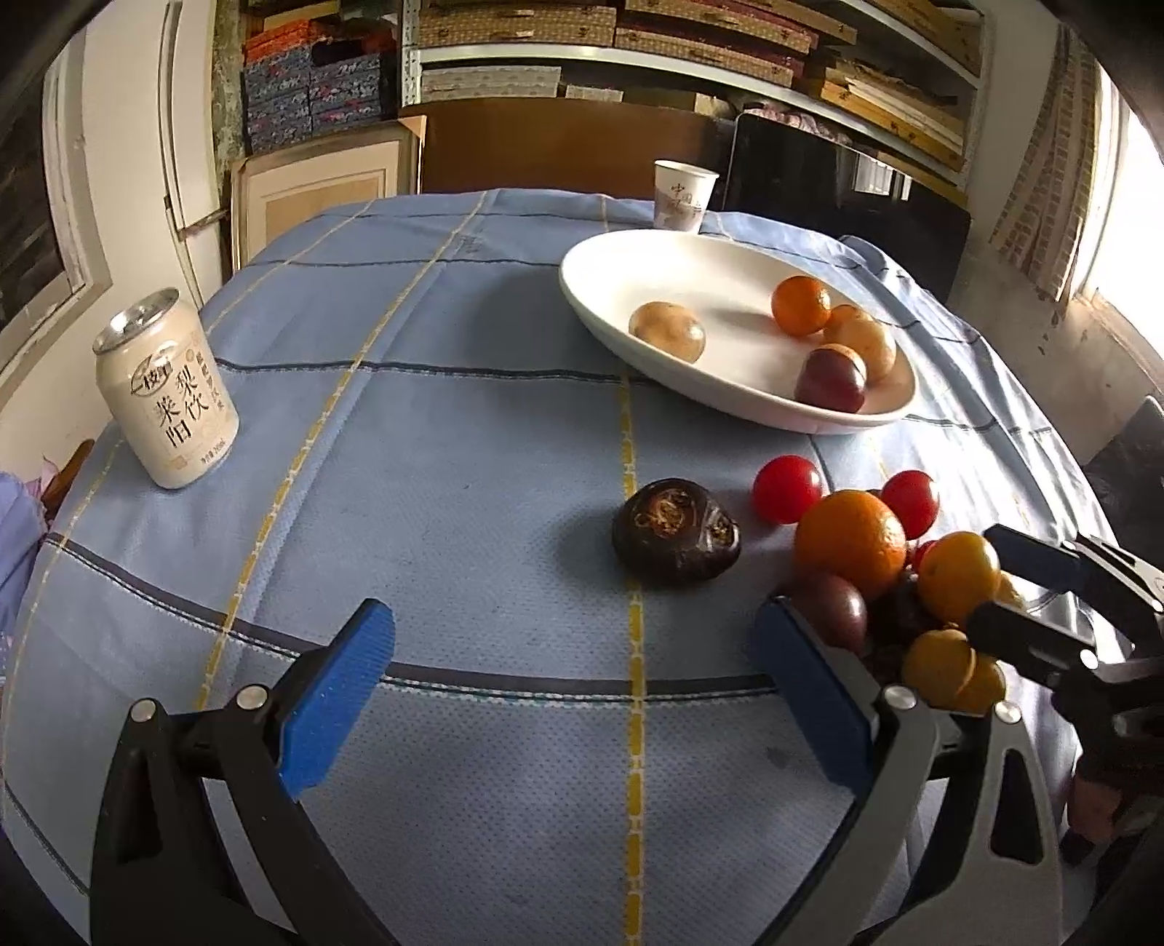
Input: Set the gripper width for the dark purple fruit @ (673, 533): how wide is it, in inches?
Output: about 1.7 inches
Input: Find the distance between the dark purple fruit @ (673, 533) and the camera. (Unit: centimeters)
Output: about 15.7 centimeters
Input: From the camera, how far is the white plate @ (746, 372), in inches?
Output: about 10.1 inches
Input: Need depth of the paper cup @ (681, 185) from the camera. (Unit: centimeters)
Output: about 40.0 centimeters
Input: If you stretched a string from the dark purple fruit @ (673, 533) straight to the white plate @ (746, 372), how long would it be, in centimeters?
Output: about 14.8 centimeters
